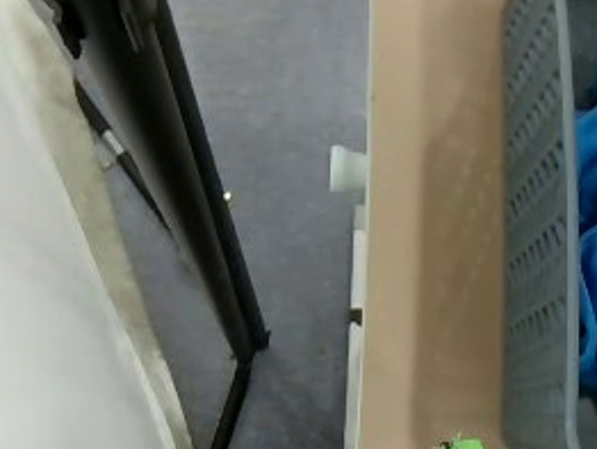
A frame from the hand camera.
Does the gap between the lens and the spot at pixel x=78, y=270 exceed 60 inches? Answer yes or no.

No.

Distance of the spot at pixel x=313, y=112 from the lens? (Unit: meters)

1.428 meters.

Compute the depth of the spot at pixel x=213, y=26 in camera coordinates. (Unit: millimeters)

1472 millimeters.

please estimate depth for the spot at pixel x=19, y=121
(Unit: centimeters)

120.9 centimeters.

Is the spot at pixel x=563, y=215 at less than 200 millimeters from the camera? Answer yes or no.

No.

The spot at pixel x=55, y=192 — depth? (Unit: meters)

1.239 meters.

